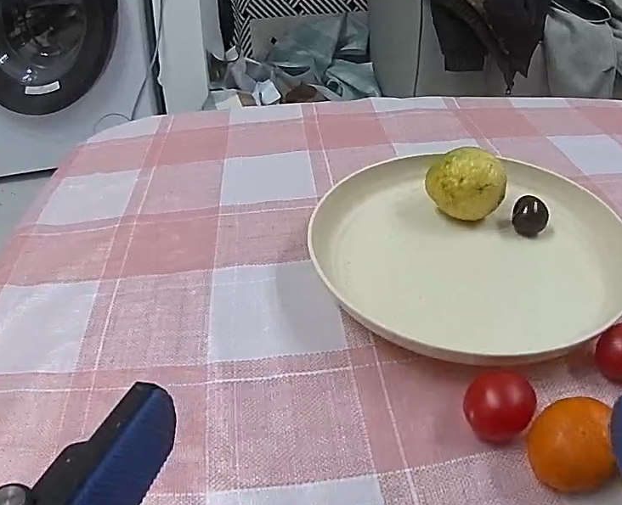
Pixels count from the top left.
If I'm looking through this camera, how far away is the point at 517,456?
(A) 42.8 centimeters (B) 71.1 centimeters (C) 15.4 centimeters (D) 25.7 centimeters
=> (D) 25.7 centimeters
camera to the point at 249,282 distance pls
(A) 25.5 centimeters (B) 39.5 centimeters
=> (B) 39.5 centimeters
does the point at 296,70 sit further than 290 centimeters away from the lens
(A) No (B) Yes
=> (A) No
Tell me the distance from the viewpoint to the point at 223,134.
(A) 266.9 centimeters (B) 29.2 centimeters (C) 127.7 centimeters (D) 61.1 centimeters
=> (D) 61.1 centimeters
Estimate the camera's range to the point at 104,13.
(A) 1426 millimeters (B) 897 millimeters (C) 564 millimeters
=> (A) 1426 millimeters
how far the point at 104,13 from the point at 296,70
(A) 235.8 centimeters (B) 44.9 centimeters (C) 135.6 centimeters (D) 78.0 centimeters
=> (D) 78.0 centimeters
